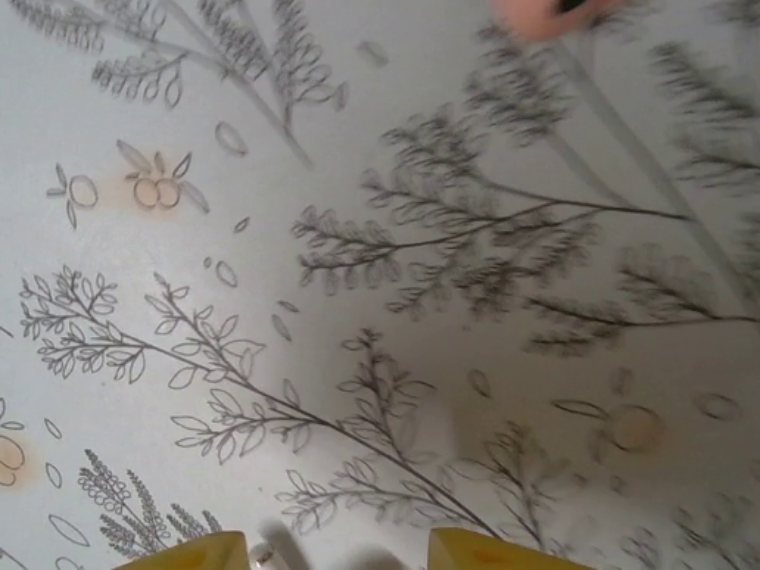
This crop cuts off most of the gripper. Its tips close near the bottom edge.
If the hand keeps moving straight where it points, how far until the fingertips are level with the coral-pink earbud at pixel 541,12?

0.014 meters

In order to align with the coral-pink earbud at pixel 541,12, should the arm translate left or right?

right

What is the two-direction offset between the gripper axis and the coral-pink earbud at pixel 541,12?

right: 0.026 meters / up: 0.079 meters

